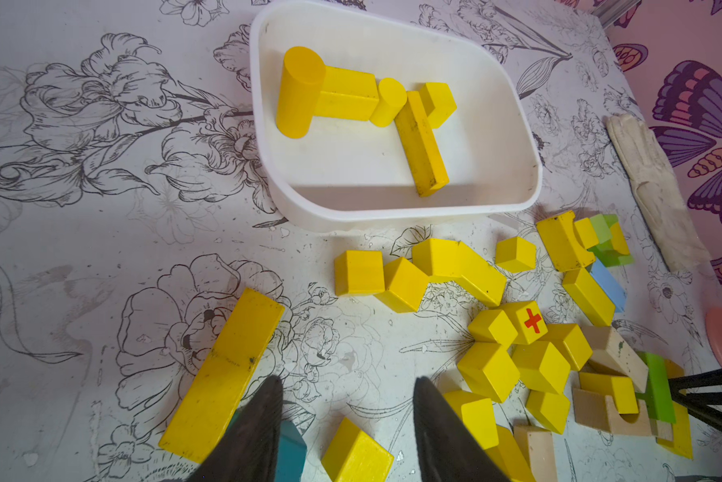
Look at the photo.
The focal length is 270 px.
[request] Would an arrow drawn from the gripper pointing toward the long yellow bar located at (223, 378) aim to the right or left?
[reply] left
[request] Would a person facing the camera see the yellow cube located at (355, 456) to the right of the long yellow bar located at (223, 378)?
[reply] no
